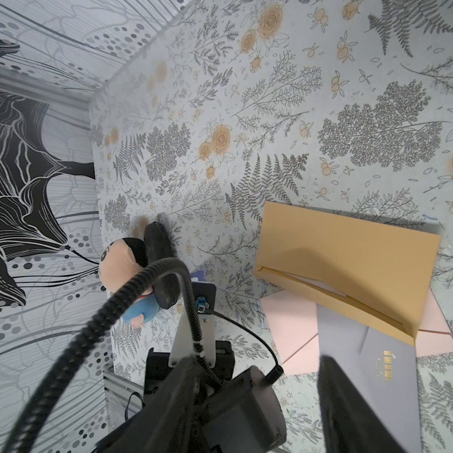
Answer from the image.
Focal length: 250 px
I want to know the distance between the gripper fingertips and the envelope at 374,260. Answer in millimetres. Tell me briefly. That's about 234 mm.
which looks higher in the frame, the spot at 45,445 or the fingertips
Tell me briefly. The fingertips are higher in the frame.
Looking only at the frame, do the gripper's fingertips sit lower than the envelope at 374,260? Yes.
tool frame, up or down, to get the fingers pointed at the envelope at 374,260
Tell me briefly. Go down.
